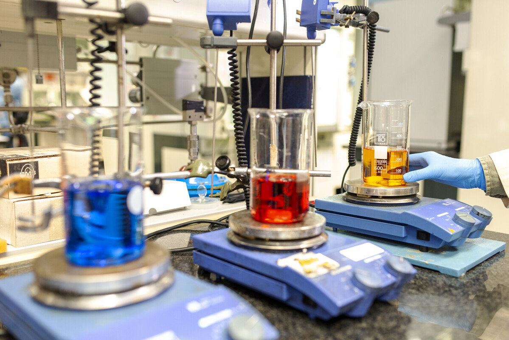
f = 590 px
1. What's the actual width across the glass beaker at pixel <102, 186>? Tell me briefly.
I'd say 8.2 centimeters.
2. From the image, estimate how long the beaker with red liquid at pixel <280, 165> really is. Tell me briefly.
Maybe 14.3 centimeters.
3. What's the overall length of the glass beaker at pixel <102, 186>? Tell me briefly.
It's 16.5 centimeters long.
